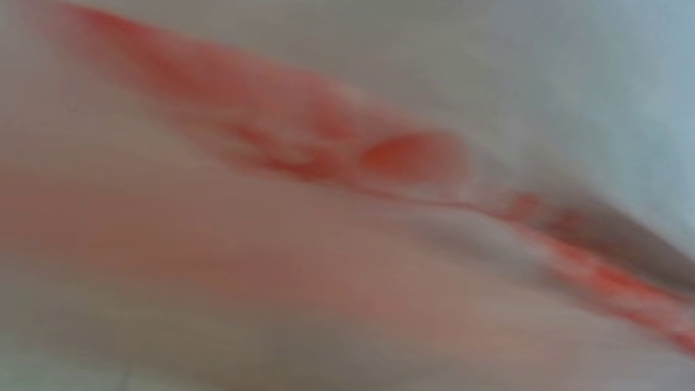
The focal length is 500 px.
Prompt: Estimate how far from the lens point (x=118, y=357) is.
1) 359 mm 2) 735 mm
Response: 1)

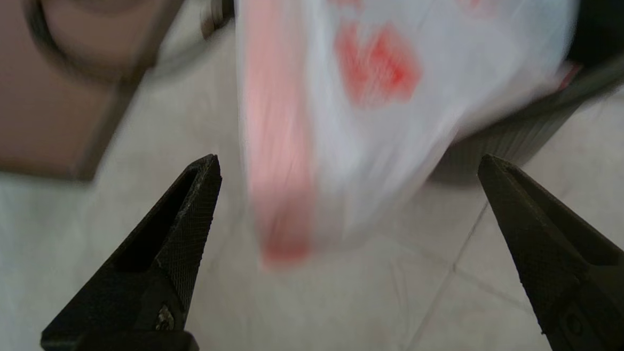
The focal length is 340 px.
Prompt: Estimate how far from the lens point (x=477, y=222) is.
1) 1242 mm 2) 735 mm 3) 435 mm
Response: 3)

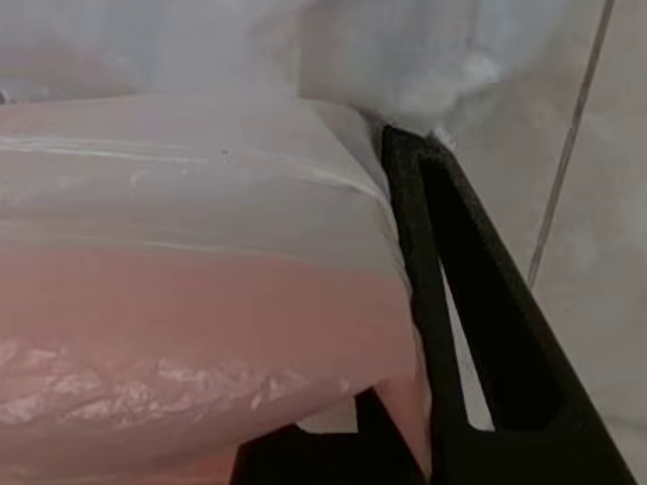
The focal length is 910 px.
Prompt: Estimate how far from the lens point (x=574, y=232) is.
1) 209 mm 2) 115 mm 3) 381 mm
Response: 3)

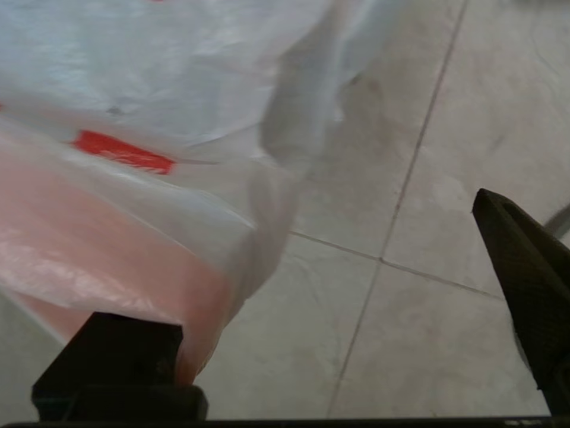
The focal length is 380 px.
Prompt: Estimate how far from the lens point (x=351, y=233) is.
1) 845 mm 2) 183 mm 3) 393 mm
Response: 3)

